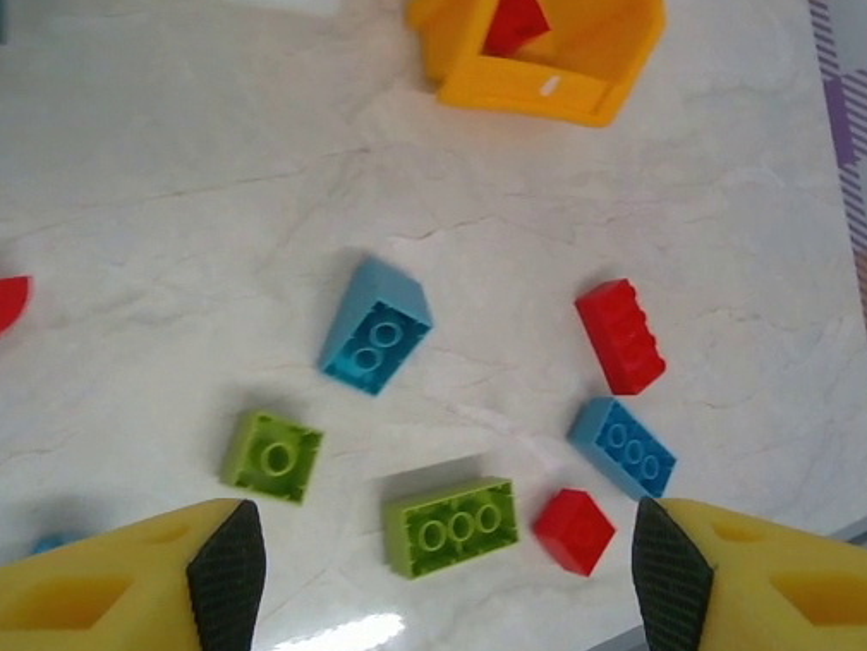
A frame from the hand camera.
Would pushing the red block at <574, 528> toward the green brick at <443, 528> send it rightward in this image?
no
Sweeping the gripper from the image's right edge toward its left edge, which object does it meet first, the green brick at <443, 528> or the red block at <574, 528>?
the red block
